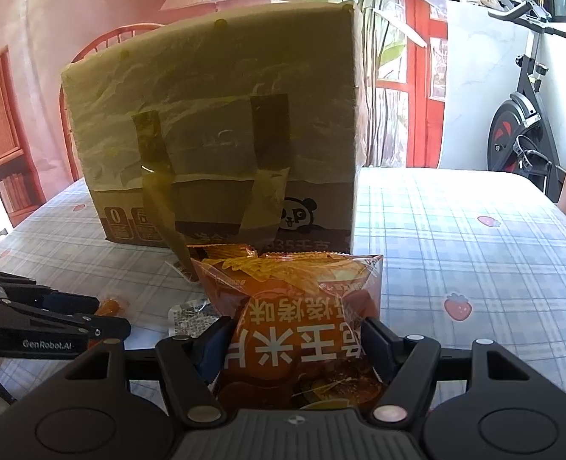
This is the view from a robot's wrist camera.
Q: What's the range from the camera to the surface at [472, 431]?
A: 4.3 cm
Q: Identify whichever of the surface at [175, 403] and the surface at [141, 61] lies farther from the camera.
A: the surface at [141, 61]
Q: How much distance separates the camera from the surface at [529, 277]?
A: 22.8 cm
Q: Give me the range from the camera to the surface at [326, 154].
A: 22.6 cm
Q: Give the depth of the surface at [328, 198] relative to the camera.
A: 24.6 cm
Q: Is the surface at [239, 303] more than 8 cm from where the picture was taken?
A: yes
